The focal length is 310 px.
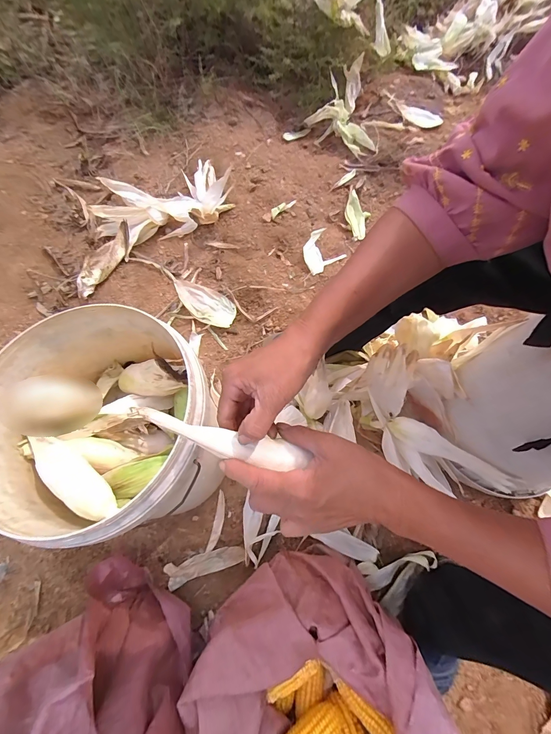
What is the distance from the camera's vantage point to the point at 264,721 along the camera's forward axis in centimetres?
46.6

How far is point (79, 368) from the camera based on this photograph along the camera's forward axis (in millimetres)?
539

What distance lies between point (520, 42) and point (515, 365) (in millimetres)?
1828

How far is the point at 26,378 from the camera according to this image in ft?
1.550

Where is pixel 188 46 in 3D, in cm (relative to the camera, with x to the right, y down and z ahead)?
(-35.6, -130.5, 123.3)

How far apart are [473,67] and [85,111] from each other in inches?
67.46

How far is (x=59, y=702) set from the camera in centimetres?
35.6

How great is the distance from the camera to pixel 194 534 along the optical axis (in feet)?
2.176

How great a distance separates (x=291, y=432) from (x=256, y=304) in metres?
0.609

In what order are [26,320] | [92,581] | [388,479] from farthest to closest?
1. [26,320]
2. [92,581]
3. [388,479]

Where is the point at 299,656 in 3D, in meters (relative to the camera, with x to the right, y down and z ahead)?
(0.034, 0.419, 0.467)

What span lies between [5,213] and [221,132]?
80.1 centimetres

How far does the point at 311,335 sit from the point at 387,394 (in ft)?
1.364

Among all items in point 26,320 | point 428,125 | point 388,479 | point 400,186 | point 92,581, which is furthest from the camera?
point 428,125

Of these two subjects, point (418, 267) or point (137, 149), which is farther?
point (137, 149)

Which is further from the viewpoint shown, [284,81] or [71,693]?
[284,81]

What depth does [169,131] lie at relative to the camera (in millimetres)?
1167

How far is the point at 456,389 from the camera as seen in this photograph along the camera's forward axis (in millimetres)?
608

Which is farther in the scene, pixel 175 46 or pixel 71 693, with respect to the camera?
pixel 175 46

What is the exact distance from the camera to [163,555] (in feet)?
2.124

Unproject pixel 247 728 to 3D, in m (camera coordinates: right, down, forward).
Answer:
(-0.040, 0.496, 0.441)

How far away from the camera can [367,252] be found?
0.290 metres

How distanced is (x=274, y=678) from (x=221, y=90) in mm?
1758
